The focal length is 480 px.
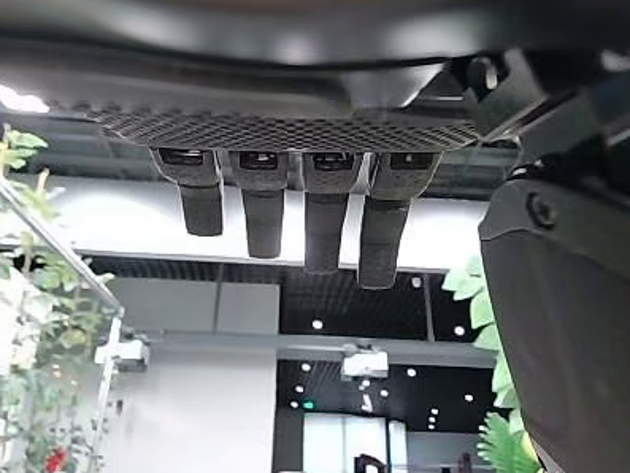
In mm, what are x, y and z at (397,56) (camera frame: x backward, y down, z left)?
(-55, -19, -9)

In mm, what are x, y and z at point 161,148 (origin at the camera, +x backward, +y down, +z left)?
(-114, -20, 36)

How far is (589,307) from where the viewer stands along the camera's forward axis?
75 mm

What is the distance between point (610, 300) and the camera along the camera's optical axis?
71 mm

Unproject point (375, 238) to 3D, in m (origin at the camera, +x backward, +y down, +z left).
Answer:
(-0.172, 0.001, -0.021)

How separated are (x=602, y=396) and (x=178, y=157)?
0.350ft

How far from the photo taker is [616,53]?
55mm

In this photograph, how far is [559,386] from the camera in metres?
0.089

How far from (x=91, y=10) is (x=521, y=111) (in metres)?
0.049

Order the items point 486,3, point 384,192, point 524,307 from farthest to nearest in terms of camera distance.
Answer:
point 384,192 > point 524,307 > point 486,3

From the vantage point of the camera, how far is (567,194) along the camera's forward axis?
0.212 ft

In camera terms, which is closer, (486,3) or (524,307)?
(486,3)

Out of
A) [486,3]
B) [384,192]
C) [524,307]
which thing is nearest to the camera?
[486,3]

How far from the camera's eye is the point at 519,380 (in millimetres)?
99

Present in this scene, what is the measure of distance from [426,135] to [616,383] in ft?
0.174

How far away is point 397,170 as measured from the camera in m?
0.129

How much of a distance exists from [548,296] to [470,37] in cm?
4.5

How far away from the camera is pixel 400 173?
13.1cm

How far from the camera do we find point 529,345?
91 millimetres

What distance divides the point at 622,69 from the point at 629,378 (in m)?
0.048

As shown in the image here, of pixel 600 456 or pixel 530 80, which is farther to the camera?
pixel 600 456
